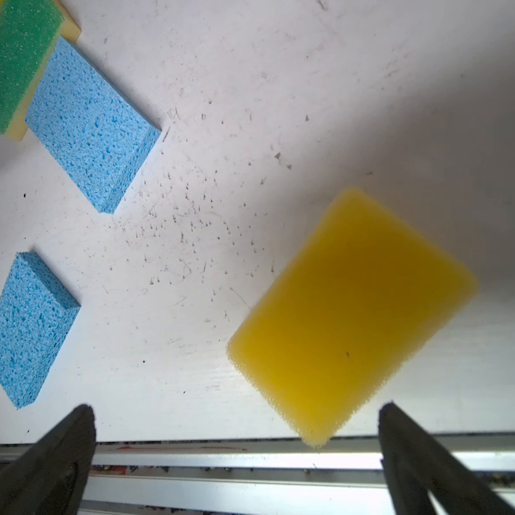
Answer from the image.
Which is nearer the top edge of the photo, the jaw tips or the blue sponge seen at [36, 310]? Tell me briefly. The blue sponge seen at [36, 310] is closer to the top edge than the jaw tips.
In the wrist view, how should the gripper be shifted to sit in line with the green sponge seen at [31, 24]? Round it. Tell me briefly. Translate 16 cm left and 14 cm up.
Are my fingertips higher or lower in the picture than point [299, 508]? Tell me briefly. The fingertips are higher in the picture.
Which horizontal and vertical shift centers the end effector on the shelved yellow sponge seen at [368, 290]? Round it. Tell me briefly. Go 6 cm right and 1 cm up.
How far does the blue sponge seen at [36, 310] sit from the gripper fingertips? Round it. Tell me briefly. 24 cm.
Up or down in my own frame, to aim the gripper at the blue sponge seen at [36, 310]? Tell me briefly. It's down.
